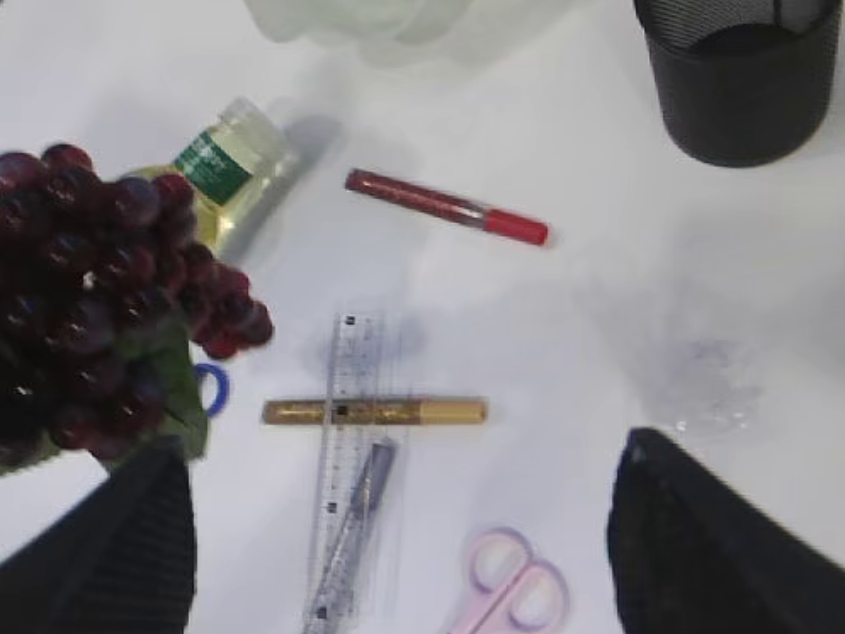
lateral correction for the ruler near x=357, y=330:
left
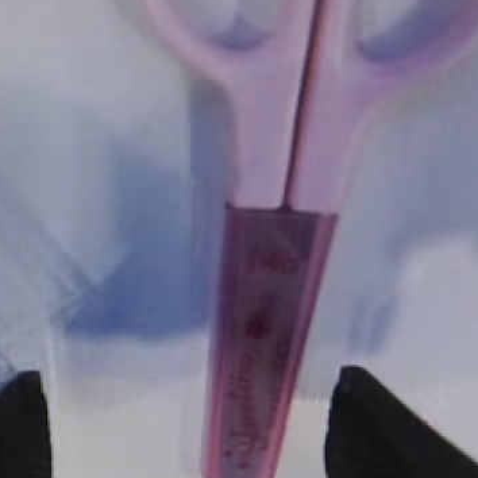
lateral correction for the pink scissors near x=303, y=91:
right
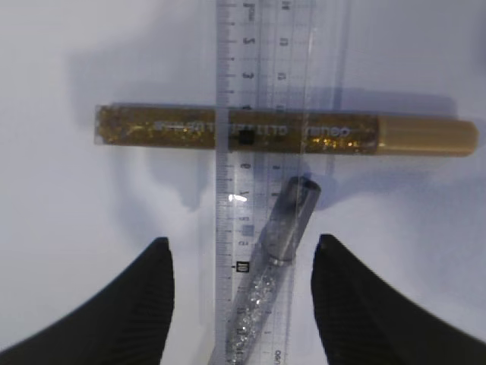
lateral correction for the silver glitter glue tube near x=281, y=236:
right
